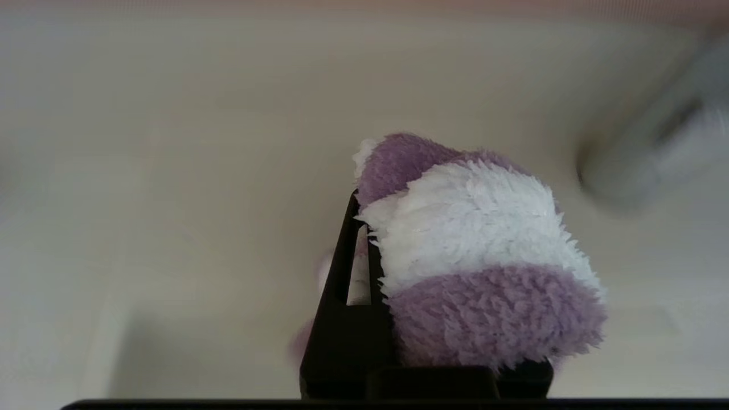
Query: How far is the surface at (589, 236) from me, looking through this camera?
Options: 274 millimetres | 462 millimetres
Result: 274 millimetres
